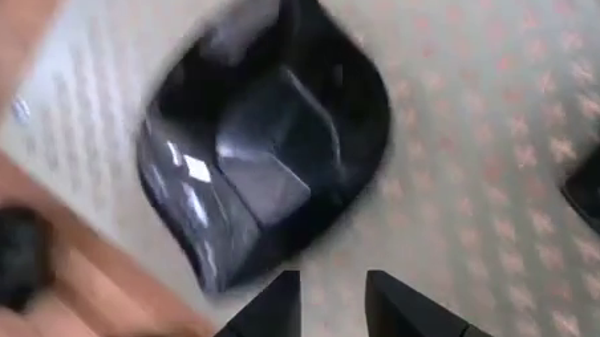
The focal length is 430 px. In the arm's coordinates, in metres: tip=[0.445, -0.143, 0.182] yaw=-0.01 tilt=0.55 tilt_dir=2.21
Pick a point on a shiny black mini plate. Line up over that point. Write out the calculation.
Shiny black mini plate: at (262, 146)
Where the gripper would land: (370, 273)
Offset right in the picture ~ -0.030 m
Offset up in the picture ~ 0.043 m
Picture right, in the arm's axes = (cos(yaw), sin(yaw)) = (cos(-0.01), sin(-0.01)) = (1.000, -0.010)
Picture up, in the arm's axes = (-sin(yaw), cos(yaw)) = (0.010, 1.000)
Move = offset right * picture right + offset up * picture up = -0.030 * (1.000, -0.010) + 0.043 * (0.010, 1.000) = (-0.030, 0.043) m
Target = tip + move = (0.445, -0.143) + (-0.030, 0.043) = (0.415, -0.100) m
Length of the move = sqrt((-0.030)**2 + 0.043**2) = 0.052 m
Lined up before the move (within 0.02 m)? 0.052 >= 0.02, so no
